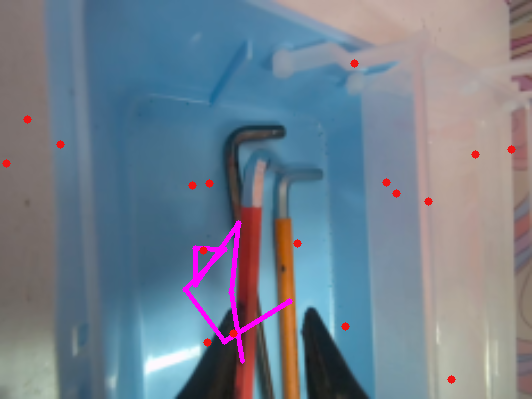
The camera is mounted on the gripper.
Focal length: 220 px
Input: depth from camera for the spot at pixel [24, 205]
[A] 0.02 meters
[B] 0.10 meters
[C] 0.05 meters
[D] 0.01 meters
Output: [B] 0.10 meters
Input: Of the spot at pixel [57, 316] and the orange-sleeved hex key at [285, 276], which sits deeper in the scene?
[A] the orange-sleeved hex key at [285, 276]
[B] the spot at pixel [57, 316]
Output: [A] the orange-sleeved hex key at [285, 276]
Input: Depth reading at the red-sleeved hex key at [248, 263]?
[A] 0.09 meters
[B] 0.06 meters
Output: [A] 0.09 meters
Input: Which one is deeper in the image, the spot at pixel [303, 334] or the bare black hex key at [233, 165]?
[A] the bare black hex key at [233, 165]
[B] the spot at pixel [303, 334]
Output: [A] the bare black hex key at [233, 165]
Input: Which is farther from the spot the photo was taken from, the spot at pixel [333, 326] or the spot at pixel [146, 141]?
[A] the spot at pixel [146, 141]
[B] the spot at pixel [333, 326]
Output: [B] the spot at pixel [333, 326]
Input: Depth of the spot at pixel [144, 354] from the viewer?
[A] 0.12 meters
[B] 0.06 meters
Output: [A] 0.12 meters
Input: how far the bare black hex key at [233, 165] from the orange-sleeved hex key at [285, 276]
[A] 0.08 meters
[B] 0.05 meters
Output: [A] 0.08 meters
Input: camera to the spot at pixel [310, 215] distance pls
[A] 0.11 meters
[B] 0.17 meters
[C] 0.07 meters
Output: [B] 0.17 meters
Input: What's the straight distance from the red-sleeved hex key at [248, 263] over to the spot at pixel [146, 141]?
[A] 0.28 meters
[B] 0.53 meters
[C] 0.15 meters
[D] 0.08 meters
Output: [D] 0.08 meters
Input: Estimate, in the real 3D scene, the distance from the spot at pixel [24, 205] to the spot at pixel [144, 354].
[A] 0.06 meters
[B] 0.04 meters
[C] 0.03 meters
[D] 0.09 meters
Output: [D] 0.09 meters
